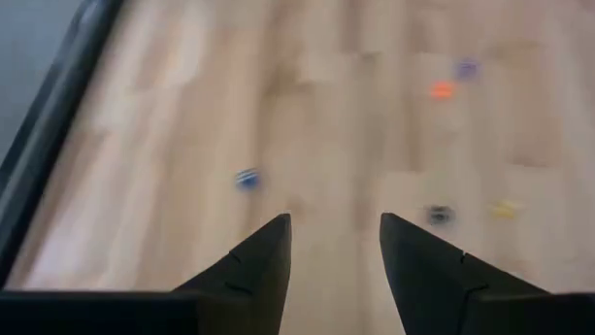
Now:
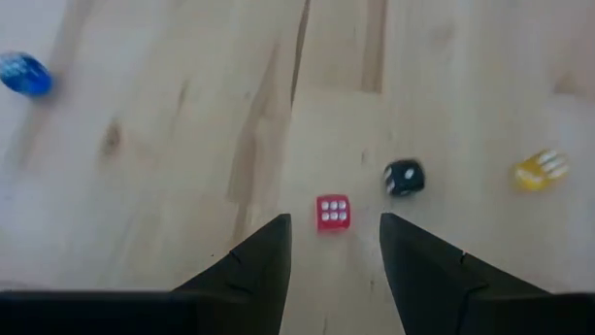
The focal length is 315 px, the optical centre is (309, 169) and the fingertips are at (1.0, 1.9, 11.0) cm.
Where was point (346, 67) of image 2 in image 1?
[401, 159]
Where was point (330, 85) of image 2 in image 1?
[395, 169]
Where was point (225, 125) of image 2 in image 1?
[347, 195]
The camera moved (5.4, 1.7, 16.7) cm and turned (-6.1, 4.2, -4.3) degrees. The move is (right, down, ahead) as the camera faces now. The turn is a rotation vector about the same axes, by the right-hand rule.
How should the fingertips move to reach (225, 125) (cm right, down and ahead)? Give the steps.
In image 1: (347, 195)
Lens distortion: small
Without the rotation = (347, 195) rotated by (6.1, -4.2, 4.3) degrees = (323, 163)
Shift in x = 323 − 225 = 98 px
Pixels from centre = 323 − 309 = 14 px
Depth = (focal length × move right − pixels from centre × move ahead) / shift = (315 × 5.4 − 14 × 16.7) / 98 = (1701 − 233.8) / 98 = 1467.2 / 98 = 15.0 cm
Right of the camera = (x − centre x) × depth / focal length = (225 − 309) × 15.0 / 315 = -4.0 cm
Down from the camera = (y − centre y) × depth / focal length = (125 − 169) × 15.0 / 315 = -2.1 cm
Offset = (right, down, depth) − fingertips = (-4.0, -2.1, 15.0) − (1.0, 1.9, 11.0) = (-5.0, -4.0, 4.0) cm
Between the fingers? no
